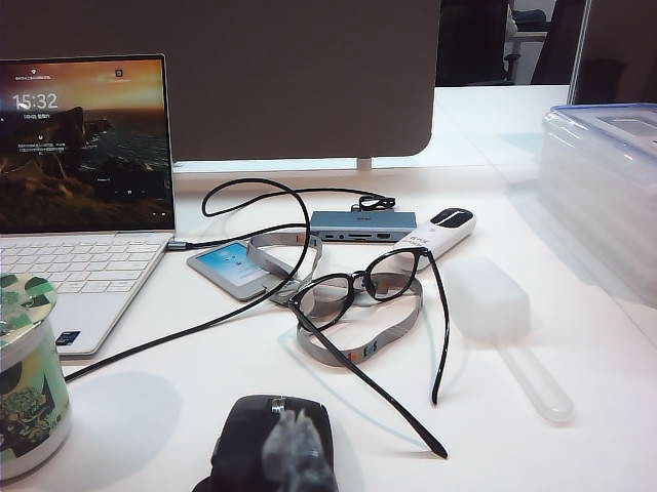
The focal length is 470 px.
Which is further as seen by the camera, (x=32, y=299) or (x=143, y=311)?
(x=143, y=311)

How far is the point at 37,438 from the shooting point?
10.17 inches

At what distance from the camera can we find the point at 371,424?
11.45 inches

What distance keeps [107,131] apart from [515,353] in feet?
1.558

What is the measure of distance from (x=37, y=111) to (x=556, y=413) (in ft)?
1.914

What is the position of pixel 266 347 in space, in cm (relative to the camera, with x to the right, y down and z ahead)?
(-5.2, 8.0, 35.8)

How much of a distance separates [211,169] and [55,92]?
0.262 m

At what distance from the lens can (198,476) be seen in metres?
0.263

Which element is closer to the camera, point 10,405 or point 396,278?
point 10,405

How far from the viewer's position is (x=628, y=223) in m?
0.410

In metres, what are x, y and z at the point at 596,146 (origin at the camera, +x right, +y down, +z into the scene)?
(0.254, -0.095, 0.454)

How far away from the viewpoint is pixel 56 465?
0.888 ft

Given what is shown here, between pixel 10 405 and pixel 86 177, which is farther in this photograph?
pixel 86 177

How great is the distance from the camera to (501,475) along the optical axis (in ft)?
0.847

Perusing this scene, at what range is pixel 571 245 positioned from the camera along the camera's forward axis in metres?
0.494

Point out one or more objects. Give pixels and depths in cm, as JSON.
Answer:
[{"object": "black mouse", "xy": [242, 439], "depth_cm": 23.2}]

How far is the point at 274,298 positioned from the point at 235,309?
0.114ft

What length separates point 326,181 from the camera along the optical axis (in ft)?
2.266
